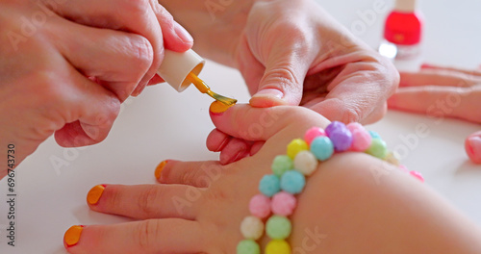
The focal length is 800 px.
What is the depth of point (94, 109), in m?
0.29
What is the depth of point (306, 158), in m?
0.27
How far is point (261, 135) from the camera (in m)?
0.31
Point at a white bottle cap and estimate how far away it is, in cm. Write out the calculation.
Position in the image: (180, 67)
Opposite edges: (161, 77), (200, 57)
Apparent size = √((200 - 161)² + (77 - 57)²) = 44 px
Physical size ≈ 1.7 cm
Depth = focal length · physical size / apparent size = 800 · 1.7 / 44 = 30.9 cm
